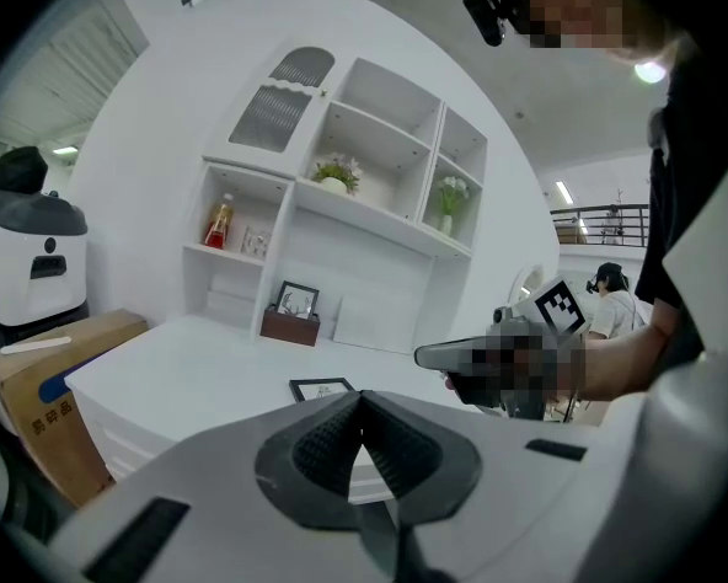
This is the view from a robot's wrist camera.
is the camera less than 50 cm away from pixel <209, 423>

Yes

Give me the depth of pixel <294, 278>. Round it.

74 cm

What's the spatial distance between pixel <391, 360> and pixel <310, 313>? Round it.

39 cm

